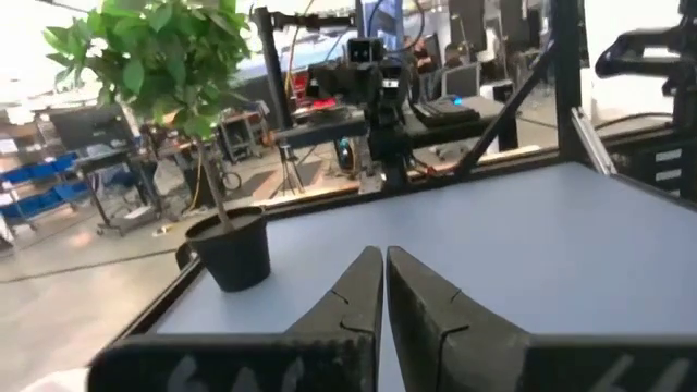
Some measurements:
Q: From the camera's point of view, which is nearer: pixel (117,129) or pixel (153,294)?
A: pixel (153,294)
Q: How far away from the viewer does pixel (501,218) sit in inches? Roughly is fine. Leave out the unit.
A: 22
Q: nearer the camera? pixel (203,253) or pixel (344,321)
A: pixel (344,321)
